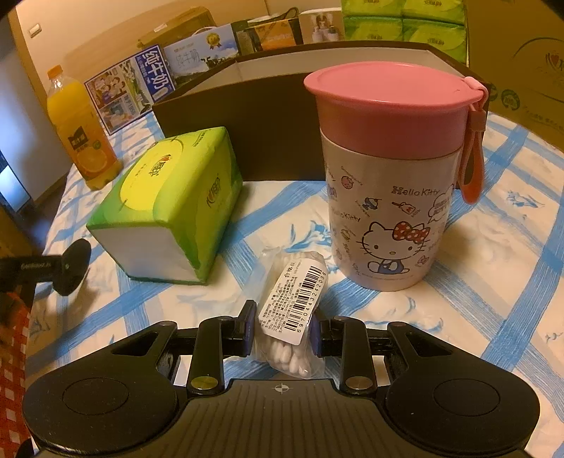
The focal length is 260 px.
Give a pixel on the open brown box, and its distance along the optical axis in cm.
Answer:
(268,116), 22.3 cm

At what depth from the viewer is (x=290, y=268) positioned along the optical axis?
13.8 centimetres

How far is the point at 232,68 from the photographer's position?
1.262ft

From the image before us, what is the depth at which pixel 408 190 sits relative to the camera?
115 mm

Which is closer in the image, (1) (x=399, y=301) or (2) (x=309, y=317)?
(2) (x=309, y=317)

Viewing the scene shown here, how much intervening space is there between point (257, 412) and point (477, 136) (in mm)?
158

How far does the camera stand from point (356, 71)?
4.72 inches

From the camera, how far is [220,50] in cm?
64.5

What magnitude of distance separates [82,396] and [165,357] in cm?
3.3

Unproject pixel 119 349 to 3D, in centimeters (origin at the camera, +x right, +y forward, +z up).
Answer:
(-5.1, 6.7, -3.3)

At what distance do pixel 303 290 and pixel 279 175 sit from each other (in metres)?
0.180

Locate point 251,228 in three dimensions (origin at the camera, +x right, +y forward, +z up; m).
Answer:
(-0.028, 0.248, 0.014)

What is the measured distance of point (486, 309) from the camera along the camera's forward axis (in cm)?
14.5

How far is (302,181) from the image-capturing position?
0.903ft

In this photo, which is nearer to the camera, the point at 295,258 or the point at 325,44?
the point at 295,258

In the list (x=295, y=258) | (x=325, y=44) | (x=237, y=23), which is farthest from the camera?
(x=237, y=23)

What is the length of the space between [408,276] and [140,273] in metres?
0.224

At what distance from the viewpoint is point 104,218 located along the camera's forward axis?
17.6 centimetres
